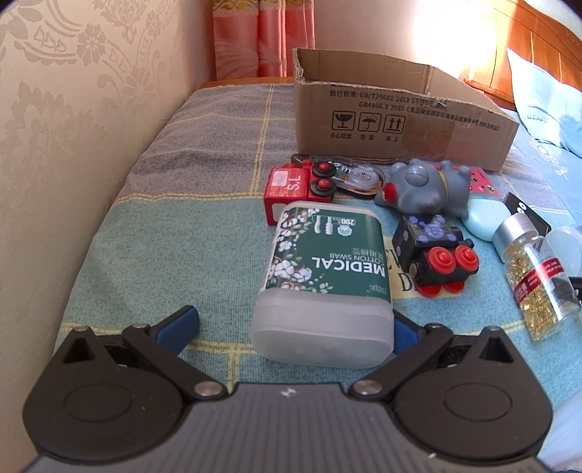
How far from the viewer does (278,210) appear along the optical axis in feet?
0.617

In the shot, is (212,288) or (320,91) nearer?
(212,288)

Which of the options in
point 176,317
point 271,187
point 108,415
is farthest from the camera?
point 271,187

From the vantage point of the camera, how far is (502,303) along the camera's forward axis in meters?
0.150

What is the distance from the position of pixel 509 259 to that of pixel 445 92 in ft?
1.096

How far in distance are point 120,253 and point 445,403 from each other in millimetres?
213

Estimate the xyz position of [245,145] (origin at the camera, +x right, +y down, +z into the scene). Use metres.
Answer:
(-0.045, -0.104, 0.271)

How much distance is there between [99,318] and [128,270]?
0.041m

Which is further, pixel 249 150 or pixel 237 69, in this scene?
pixel 237 69

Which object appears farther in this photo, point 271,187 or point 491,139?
point 491,139

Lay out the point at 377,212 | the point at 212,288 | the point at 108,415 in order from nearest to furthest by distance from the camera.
the point at 108,415
the point at 212,288
the point at 377,212

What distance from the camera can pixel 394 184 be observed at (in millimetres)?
183

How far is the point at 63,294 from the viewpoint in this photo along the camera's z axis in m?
0.161

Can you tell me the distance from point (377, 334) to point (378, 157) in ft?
0.644

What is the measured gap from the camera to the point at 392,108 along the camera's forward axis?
205 mm

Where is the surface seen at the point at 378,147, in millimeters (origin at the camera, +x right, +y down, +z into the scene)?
(87, -93, 237)

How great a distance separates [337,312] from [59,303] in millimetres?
209

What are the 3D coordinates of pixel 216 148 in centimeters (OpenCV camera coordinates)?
(-7.4, -9.9, 26.2)

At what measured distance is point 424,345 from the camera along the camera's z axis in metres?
0.077

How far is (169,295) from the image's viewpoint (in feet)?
0.525

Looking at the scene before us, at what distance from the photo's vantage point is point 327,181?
0.604 feet

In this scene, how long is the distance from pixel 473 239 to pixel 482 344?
0.508 ft

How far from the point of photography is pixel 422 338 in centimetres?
8.1
